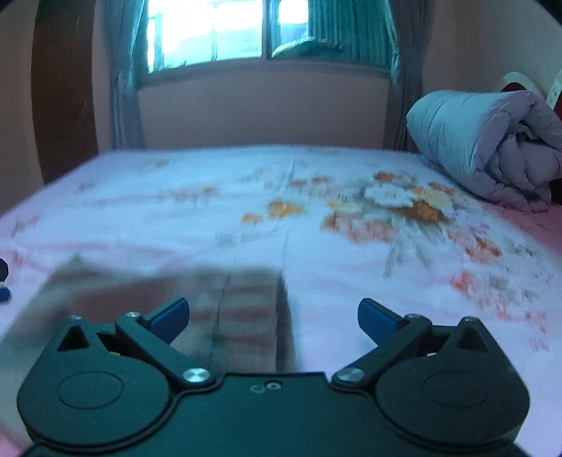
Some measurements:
Q: Depth to the surface at (61,257), please.
Options: 66.3 centimeters | 32.8 centimeters | 133.8 centimeters
A: 32.8 centimeters
Q: what is distance of the surface at (65,237) to the camera
Options: 39.0 centimeters | 65.6 centimeters
A: 39.0 centimeters
Q: Where along the depth axis is the surface at (374,143), counting from the camera?
Options: 100.2 centimeters | 71.4 centimeters | 50.9 centimeters | 140.7 centimeters
A: 140.7 centimeters
Q: What's the range from the camera to the surface at (81,194)?
Options: 61.1 centimeters | 461.9 centimeters | 120.0 centimeters | 235.4 centimeters
A: 61.1 centimeters
Q: distance from the surface at (81,194) to the surface at (336,206)?
Options: 47.8 centimeters | 71.0 centimeters
A: 71.0 centimeters
Q: Give me the range from the camera to the surface at (262,249).
Options: 66.5 centimeters | 34.7 centimeters
A: 34.7 centimeters
Q: What's the distance to the surface at (415,343) from the camera position?
Options: 21.6 centimeters | 10.4 centimeters | 15.0 centimeters | 7.2 centimeters
A: 7.2 centimeters
